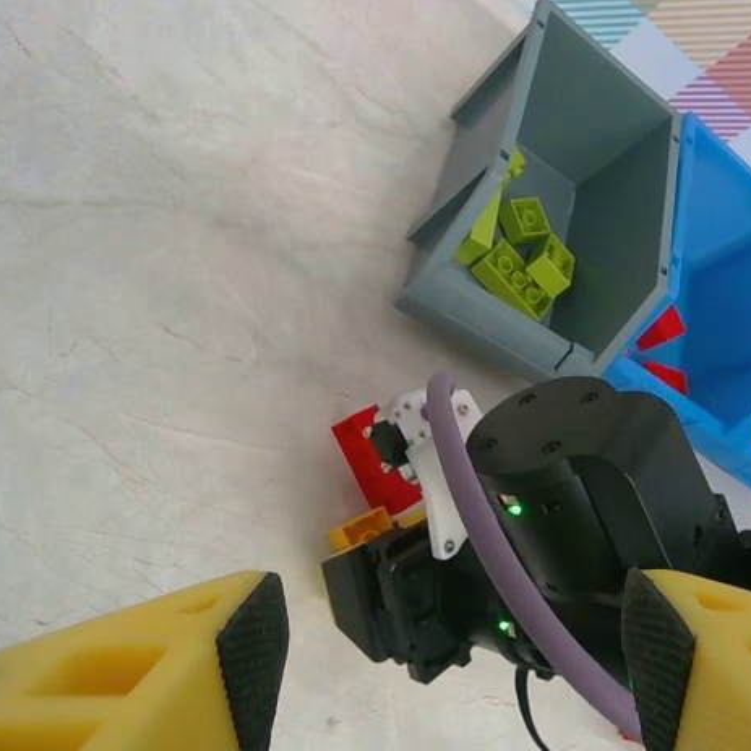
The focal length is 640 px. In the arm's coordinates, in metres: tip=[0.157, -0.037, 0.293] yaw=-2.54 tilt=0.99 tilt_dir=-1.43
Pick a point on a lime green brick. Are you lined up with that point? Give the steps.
Lime green brick: at (500, 271)
Spot straight below the gripper: (131, 621)
Error right in the image ≈ 0.210 m
Error up in the image ≈ 0.246 m
Image right, in the arm's axes = (cos(yaw), sin(yaw)) = (cos(-2.54), sin(-2.54)) = (-0.824, -0.566)
Image up, in the arm's axes = (-sin(yaw), cos(yaw)) = (0.566, -0.824)
Move = error right · image right + error up · image up = 0.210 · (-0.824, -0.566) + 0.246 · (0.566, -0.824) = (-0.034, -0.322) m
New position = tip + move = (0.157, -0.037) + (-0.034, -0.322) = (0.123, -0.359) m
Length of the move = √((-0.034)² + (-0.322)²) = 0.324 m
Lined up (within 0.02 m)? 0.324 ≥ 0.02, so no
